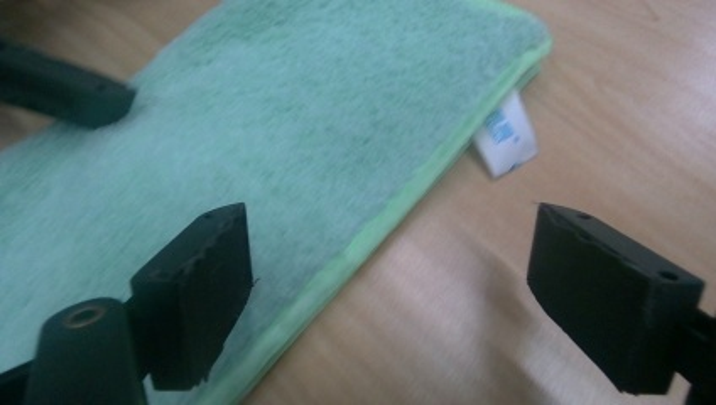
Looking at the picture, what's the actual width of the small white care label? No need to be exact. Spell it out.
Two centimetres

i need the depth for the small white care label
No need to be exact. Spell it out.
Thirteen centimetres

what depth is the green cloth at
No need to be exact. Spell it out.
Fourteen centimetres

